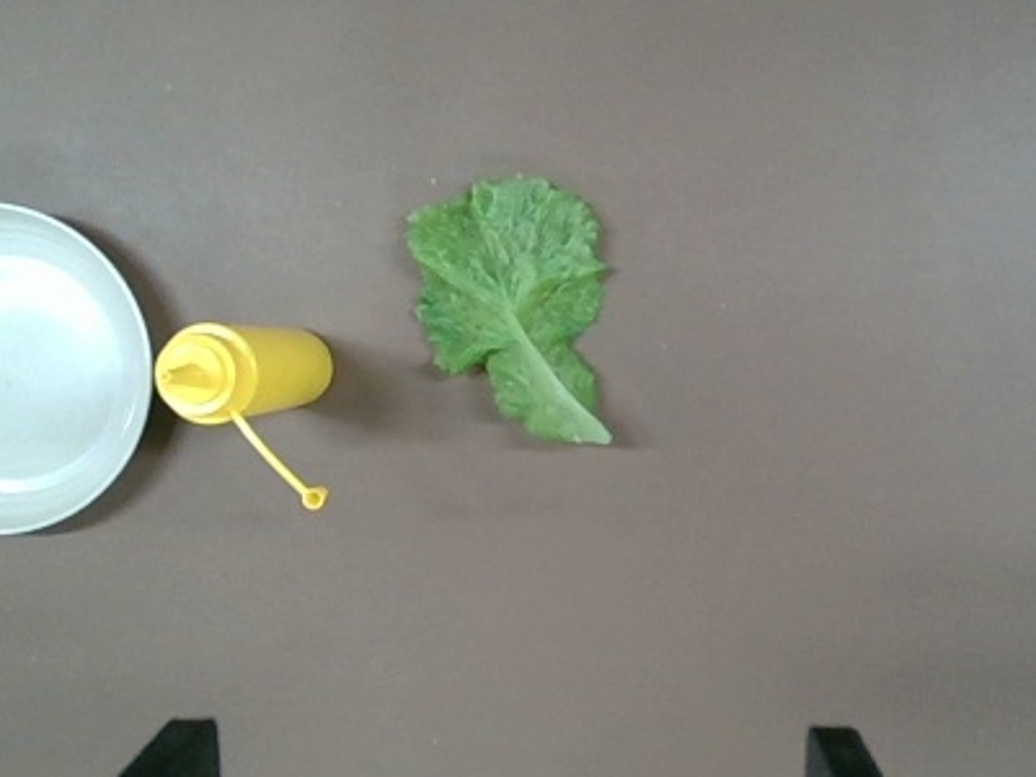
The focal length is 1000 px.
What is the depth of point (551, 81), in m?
0.594
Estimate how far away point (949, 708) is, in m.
0.609
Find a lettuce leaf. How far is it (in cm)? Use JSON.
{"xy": [510, 264], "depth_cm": 58.2}
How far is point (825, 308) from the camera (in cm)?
59.7
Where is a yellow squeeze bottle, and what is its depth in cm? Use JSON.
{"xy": [223, 370], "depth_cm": 41.6}
